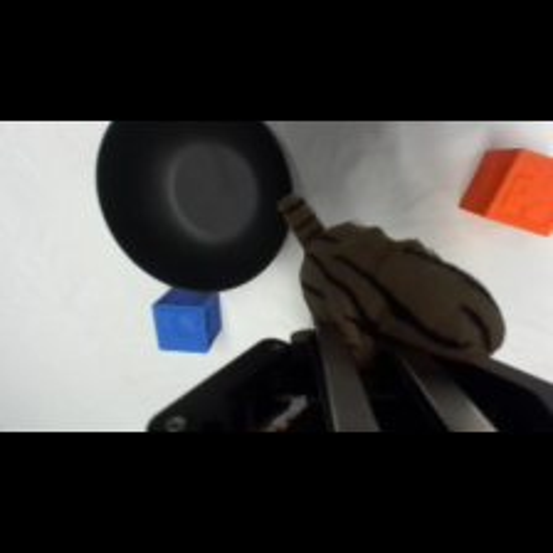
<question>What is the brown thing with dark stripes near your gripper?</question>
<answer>A soft, striped toy</answer>
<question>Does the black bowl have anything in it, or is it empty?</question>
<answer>The black bowl is empty.</answer>
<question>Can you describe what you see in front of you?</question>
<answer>I see a round black bowl on a white surface, with a blue cube just below it and an orange block over on the right. A brown soft toy with dark stripes is at my gripper's fingers.</answer>
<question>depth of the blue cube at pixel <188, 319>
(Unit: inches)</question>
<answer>That's 12.3 inches.</answer>
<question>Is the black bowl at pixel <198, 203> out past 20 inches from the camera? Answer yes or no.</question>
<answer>no</answer>
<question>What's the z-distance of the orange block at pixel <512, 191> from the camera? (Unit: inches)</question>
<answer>9.6 inches or so.</answer>
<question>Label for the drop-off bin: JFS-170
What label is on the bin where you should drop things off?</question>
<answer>JFS-170</answer>
